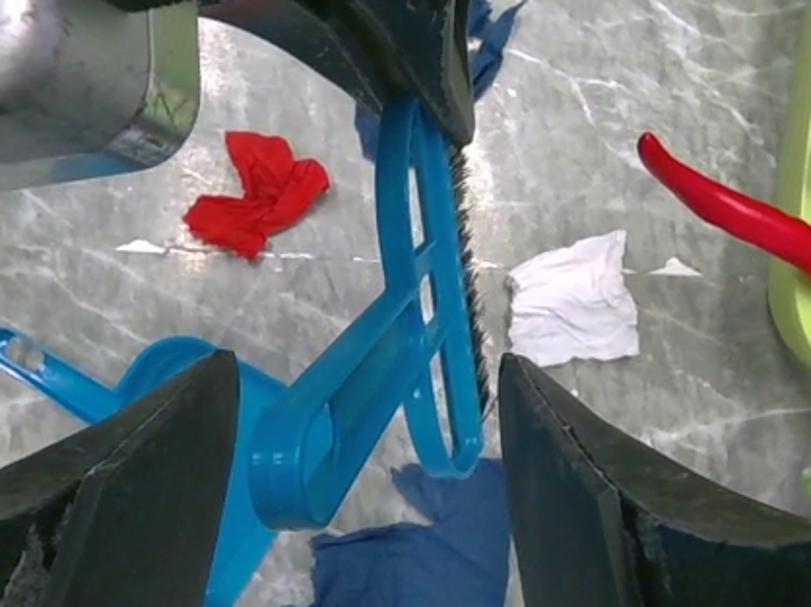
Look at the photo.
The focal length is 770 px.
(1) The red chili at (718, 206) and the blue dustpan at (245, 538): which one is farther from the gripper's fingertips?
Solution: The blue dustpan
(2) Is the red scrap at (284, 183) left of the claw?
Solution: Yep
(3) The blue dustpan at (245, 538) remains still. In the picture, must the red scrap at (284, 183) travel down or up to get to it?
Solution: Down
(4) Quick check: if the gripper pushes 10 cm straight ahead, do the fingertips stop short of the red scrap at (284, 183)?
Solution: Yep
